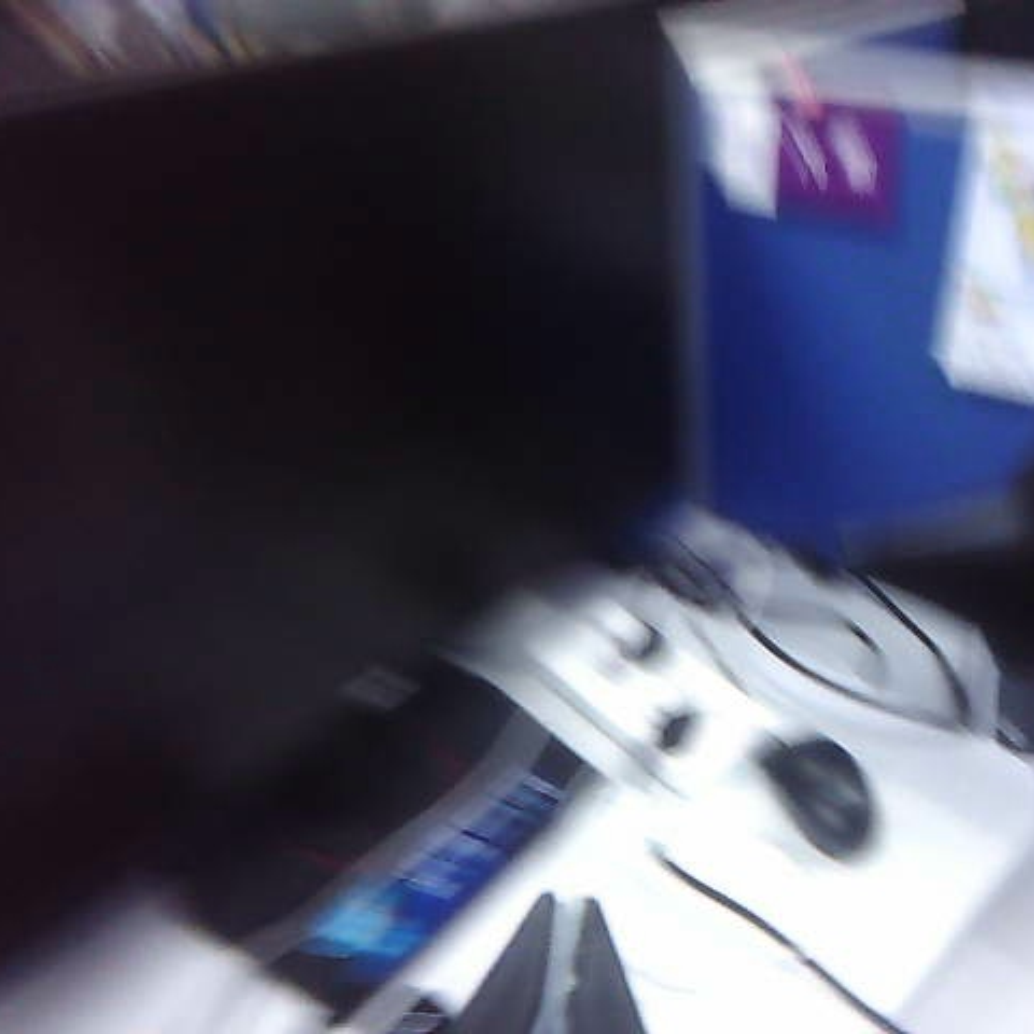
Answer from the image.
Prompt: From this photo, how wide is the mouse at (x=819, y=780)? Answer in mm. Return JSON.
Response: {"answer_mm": 58}

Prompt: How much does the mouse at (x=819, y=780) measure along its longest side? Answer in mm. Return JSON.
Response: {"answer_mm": 87}

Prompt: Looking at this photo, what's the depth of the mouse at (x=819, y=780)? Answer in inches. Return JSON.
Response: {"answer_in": 26.8}

